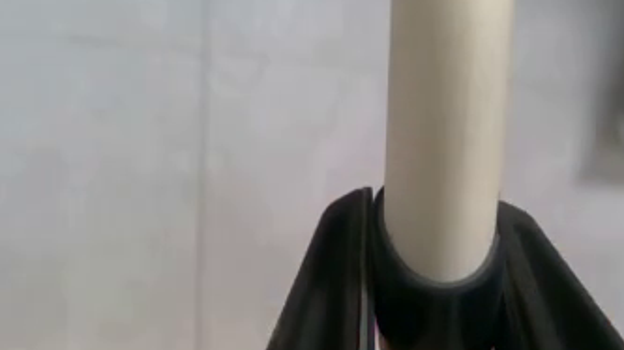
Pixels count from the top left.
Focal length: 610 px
**Distance from pixel <246, 330> to pixel <113, 85> in cm?**
Just about 23.0 centimeters.

**Checking: how far is pixel <19, 311> from my camera right now in cm?**
Somewhere near 51.7 centimeters.

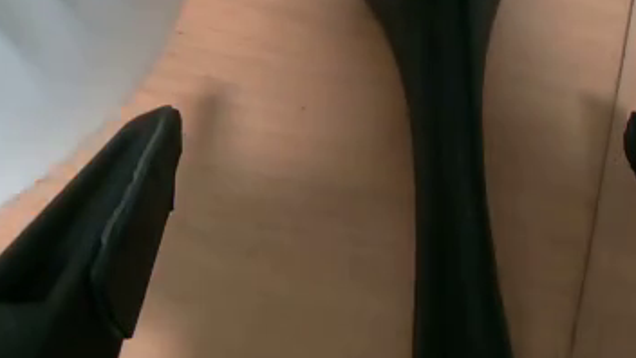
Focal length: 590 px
**Distance from pixel <320, 228> to pixel <336, 270> in cm?**
Just about 1.2 centimeters.

**Checking: how far is pixel <196, 279> from my camera right now in cm?**
Somewhere near 15.0 centimeters.

